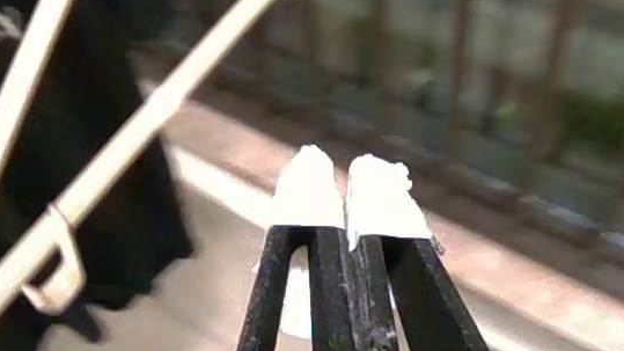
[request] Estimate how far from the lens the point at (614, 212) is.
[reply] 44.1 in
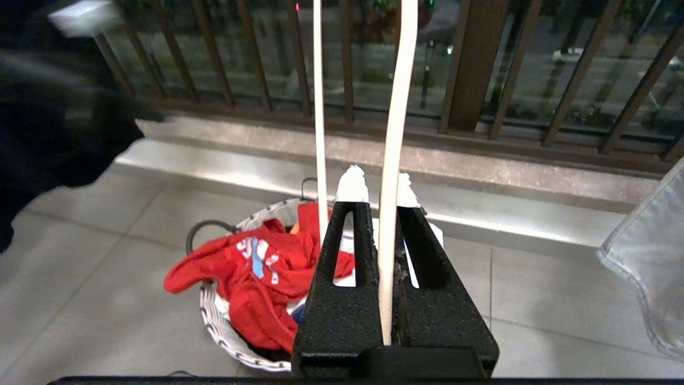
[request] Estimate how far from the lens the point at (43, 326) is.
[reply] 38.7 in
